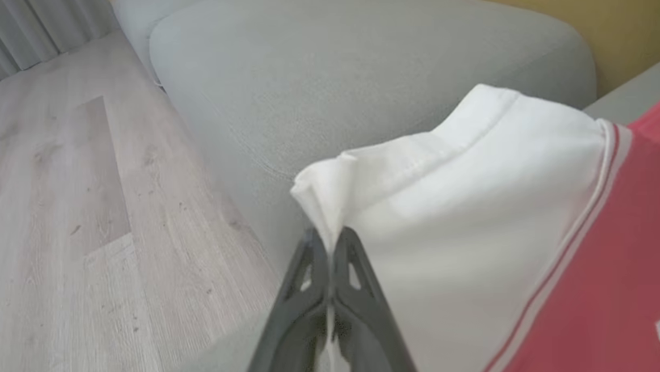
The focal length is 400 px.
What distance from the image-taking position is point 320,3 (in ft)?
2.87

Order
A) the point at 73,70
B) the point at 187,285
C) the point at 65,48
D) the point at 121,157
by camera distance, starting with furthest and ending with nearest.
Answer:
the point at 65,48 → the point at 73,70 → the point at 121,157 → the point at 187,285

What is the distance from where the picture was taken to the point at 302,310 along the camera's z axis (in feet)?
0.25

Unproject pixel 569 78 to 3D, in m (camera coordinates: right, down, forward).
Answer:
(0.355, -0.158, 0.585)

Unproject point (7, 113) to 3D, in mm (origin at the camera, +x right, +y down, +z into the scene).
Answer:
(-1757, -396, 2103)

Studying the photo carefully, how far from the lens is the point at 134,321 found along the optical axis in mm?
788

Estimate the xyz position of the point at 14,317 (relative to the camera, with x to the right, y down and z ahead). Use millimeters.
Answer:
(-736, 306, 878)

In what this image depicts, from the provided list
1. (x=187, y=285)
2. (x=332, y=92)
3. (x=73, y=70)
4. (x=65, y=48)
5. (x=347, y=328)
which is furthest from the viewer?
(x=65, y=48)

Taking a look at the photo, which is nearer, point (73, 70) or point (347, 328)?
point (347, 328)

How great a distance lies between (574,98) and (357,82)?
1.090 feet

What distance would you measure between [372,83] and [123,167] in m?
1.07

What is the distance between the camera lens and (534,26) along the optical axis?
2.008 feet

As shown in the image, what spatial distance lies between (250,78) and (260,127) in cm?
15.0

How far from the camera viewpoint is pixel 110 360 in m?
0.73

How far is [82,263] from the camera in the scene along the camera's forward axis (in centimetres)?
97.0

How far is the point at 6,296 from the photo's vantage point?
0.94m

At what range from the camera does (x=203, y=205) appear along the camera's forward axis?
1045mm

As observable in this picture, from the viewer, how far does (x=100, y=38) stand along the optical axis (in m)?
2.95

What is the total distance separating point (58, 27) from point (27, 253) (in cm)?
249.6

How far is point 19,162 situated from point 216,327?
136.9 cm

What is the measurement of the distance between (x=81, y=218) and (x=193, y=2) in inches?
29.31

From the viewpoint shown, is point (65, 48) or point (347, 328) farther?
point (65, 48)

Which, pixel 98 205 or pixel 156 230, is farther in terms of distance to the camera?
pixel 98 205
